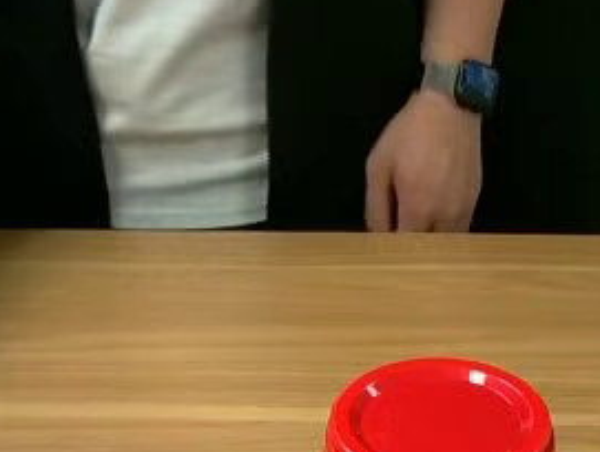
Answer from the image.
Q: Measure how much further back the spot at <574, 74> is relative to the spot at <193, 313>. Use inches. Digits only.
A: 12.7
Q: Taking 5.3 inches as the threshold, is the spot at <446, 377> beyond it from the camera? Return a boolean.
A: true
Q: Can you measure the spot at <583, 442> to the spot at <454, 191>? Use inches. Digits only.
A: 10.7
